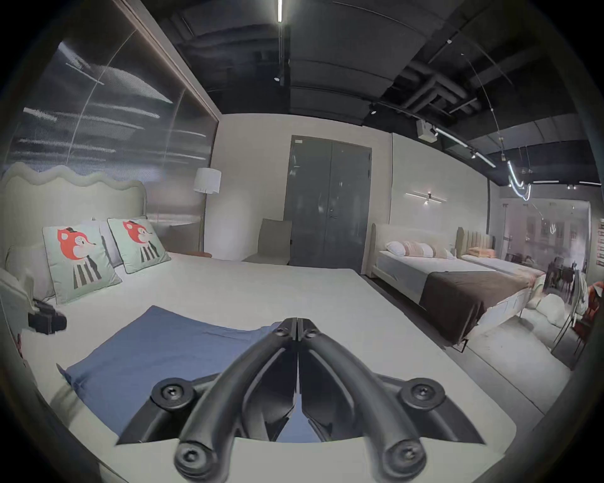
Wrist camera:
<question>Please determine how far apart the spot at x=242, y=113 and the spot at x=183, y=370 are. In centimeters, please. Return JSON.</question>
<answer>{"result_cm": 360.9}</answer>
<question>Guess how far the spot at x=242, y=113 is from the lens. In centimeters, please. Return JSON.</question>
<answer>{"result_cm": 260.1}</answer>
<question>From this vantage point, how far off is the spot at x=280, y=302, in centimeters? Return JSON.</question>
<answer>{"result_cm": 76.0}</answer>
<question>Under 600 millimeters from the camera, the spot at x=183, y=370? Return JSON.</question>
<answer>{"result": true}</answer>
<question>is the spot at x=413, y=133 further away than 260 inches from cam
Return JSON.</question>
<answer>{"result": false}</answer>
